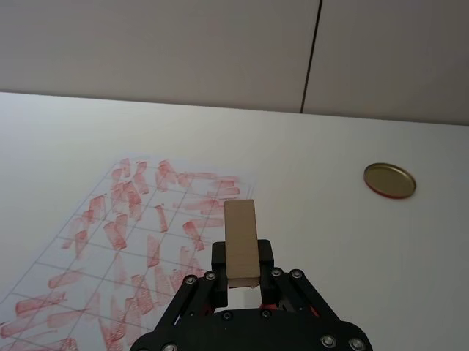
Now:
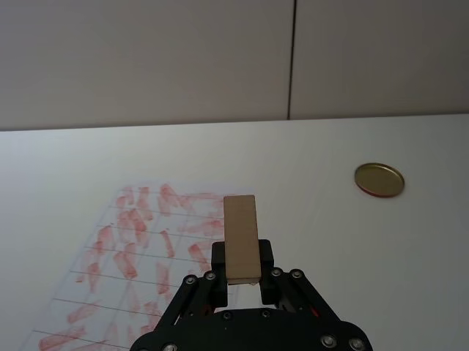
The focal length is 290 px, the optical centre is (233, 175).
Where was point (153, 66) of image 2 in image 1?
[167, 41]
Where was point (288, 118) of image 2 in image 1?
[301, 111]
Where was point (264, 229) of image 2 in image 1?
[264, 213]
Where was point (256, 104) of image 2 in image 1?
[268, 92]
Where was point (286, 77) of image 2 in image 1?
[303, 67]
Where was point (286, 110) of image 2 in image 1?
[300, 104]
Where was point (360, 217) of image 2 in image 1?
[365, 214]
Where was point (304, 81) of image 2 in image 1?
[320, 73]
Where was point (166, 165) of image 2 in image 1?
[170, 142]
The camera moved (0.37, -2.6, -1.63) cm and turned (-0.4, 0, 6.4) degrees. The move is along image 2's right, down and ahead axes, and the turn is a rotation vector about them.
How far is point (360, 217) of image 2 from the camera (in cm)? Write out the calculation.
Same point in image 1: (365, 214)
Lens distortion: small
With the camera's turn undone = (365, 214) rotated by (0.4, 0, -6.4) degrees = (368, 197)
Shift in y = 197 - 217 = -20 px
Pixels from centre = 197 - 175 = 22 px
Depth = (focal length * move down - pixels from centre * move ahead) / shift = (290 * (-2.6) - 22 * (-1.63)) / (-20) = (-754 - (-35.86)) / (-20) = -718.14 / (-20) = 35.9 cm
